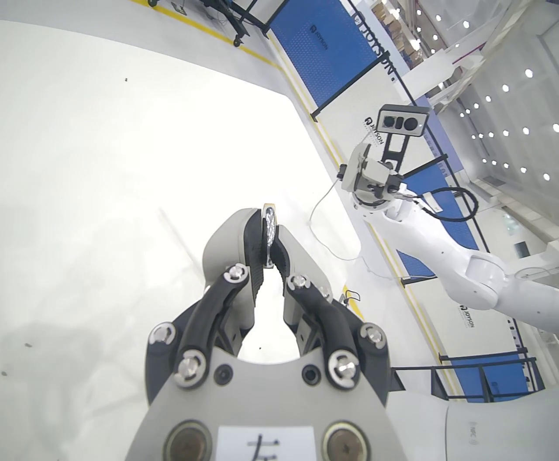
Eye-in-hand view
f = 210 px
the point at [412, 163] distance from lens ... 8 feet.
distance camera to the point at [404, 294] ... 11 feet.
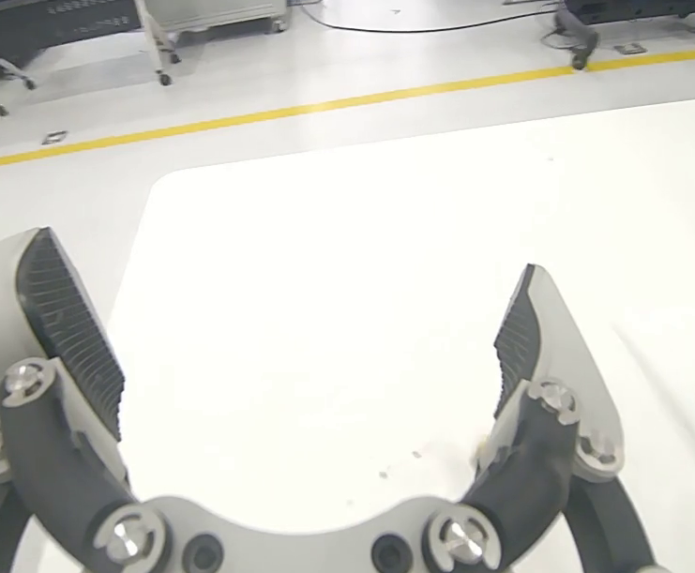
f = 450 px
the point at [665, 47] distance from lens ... 7 feet.
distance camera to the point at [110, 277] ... 5 feet.
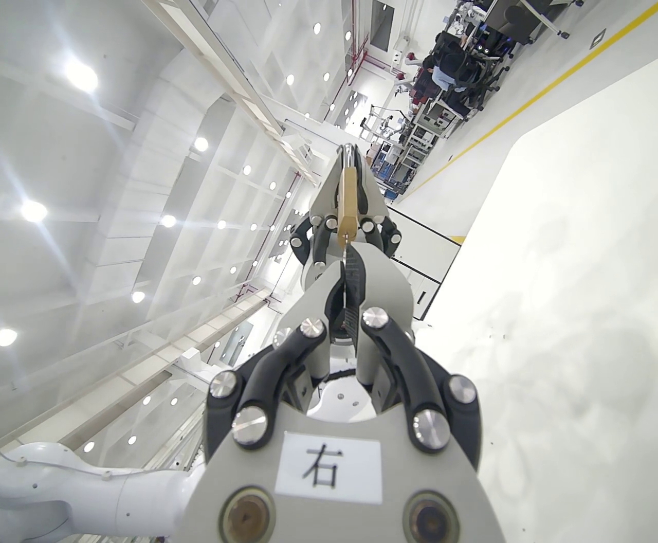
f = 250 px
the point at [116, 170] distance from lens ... 10 feet.
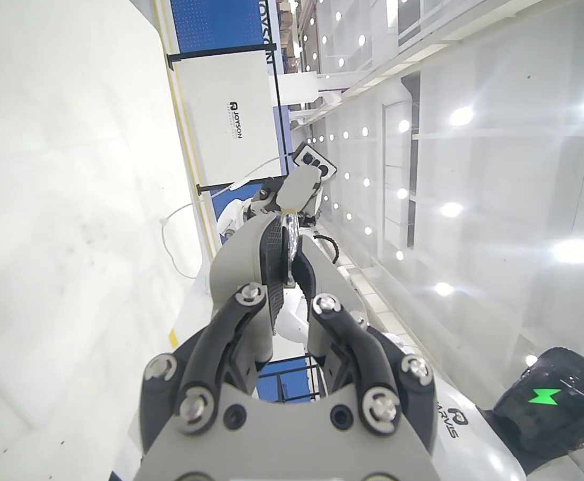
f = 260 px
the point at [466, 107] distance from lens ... 12 feet.
